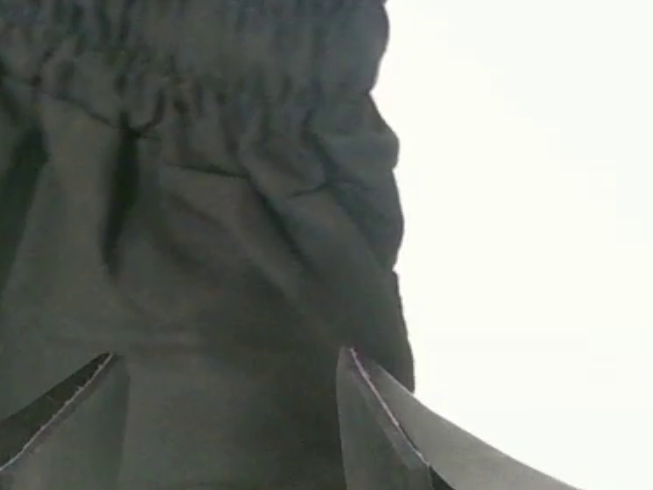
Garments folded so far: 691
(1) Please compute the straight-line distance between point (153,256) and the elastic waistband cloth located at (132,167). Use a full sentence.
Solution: Measured point to point, point (153,256) and the elastic waistband cloth located at (132,167) are 22 mm apart.
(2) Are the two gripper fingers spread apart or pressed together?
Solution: Spread apart.
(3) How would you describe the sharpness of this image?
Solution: The image is rather soft and lacks fine detail.
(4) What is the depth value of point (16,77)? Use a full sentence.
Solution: The range from the camera to point (16,77) is 162 mm.
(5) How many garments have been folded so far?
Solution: 691 garments.
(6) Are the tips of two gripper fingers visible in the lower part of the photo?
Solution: Yes, they are.
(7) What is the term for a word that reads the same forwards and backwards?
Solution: Such a word is called a palindrome.
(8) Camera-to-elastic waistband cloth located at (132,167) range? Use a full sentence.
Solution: The range from the camera to the elastic waistband cloth located at (132,167) is 163 mm.
